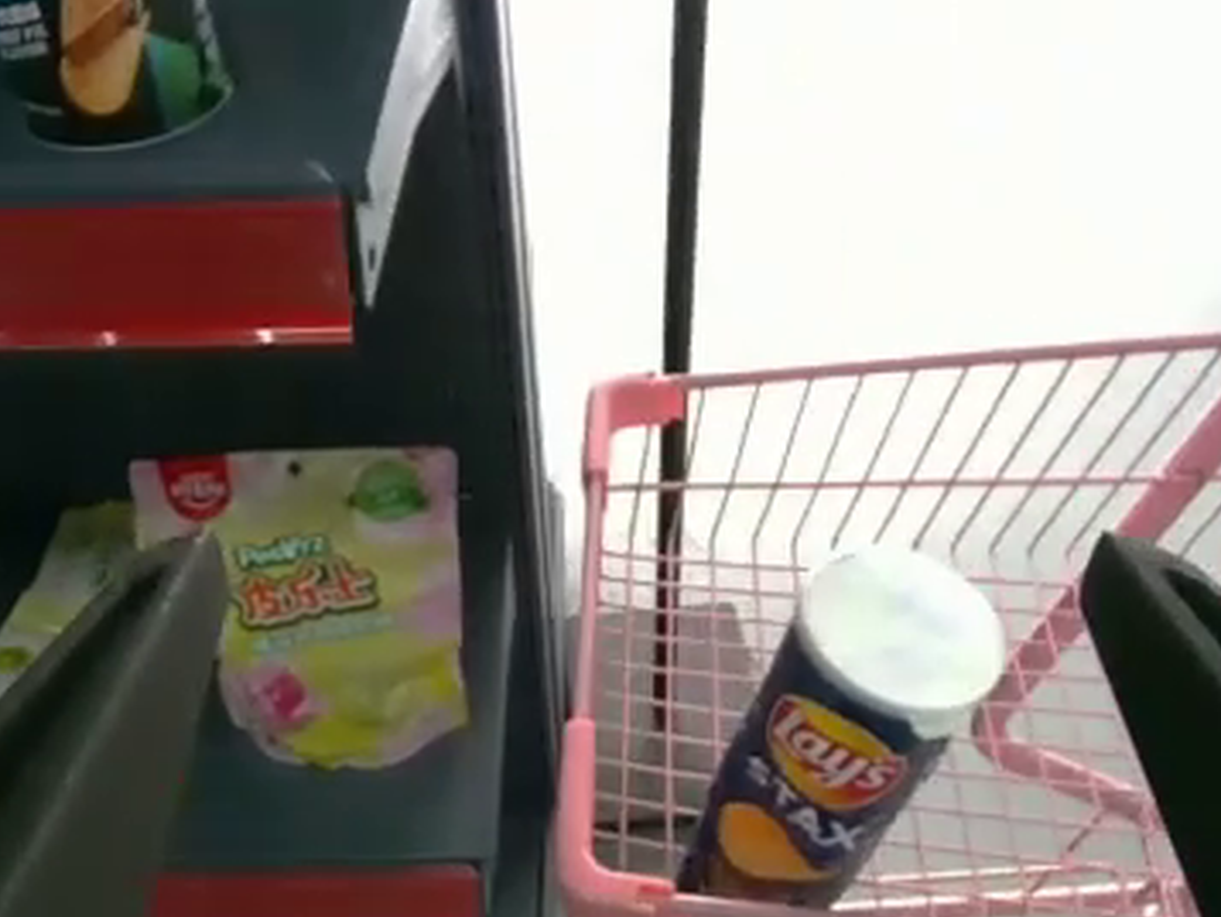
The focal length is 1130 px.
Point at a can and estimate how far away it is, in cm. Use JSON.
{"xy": [884, 672], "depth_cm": 35.2}
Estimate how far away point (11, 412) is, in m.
0.764
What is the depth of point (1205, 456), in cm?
64.9
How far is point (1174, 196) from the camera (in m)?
2.154
